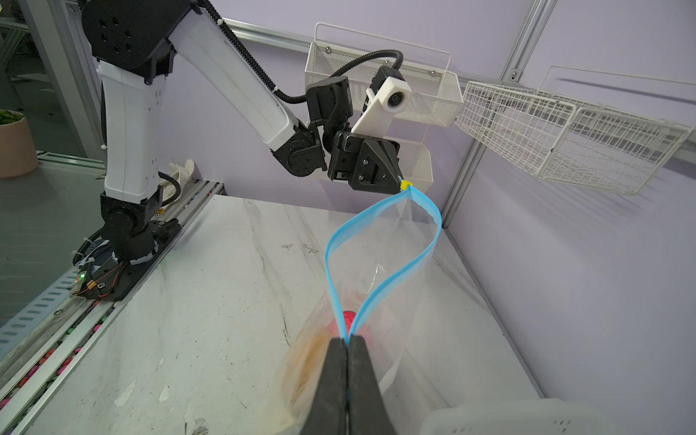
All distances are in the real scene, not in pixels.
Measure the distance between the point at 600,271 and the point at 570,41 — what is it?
1.336 feet

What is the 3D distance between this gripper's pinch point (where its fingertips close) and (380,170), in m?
0.255

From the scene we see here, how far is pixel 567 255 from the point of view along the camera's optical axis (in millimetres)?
429

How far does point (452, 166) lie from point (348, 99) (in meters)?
0.498

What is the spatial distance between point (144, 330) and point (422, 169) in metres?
0.646

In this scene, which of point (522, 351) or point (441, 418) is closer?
point (441, 418)

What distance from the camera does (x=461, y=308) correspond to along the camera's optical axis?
1.747ft

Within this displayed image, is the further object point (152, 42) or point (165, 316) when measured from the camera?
point (165, 316)

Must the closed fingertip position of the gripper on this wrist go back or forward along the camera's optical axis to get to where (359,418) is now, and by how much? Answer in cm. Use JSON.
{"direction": "back", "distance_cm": 3.5}

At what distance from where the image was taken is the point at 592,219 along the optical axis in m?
0.397

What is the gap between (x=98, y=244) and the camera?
19.25 inches

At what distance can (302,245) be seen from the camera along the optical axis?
0.603 meters

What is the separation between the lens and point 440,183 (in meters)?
0.769

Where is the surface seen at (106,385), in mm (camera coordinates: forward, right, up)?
(319, -312, -216)

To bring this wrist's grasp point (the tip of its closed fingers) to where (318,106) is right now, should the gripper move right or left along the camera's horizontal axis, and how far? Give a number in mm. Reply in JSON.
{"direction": "left", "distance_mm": 38}

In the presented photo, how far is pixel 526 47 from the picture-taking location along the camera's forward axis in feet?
1.857

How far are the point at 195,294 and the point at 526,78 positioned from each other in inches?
32.74

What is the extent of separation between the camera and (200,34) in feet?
0.980

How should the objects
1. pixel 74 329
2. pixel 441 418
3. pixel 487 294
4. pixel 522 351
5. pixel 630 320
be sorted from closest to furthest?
pixel 441 418, pixel 630 320, pixel 74 329, pixel 522 351, pixel 487 294

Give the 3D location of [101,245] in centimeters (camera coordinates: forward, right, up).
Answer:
(48.8, -48.6, -6.6)

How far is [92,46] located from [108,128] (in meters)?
0.095

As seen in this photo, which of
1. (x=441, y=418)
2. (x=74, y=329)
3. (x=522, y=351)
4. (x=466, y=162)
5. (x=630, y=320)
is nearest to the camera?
(x=441, y=418)

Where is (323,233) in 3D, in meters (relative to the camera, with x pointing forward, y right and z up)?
(0.656, -0.054, -0.057)

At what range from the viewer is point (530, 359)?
18.41 inches

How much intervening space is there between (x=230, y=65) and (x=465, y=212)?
2.255 feet

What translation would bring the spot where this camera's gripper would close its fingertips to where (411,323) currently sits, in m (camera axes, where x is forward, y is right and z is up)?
(0.371, 0.130, -0.152)

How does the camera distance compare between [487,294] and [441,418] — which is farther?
[487,294]
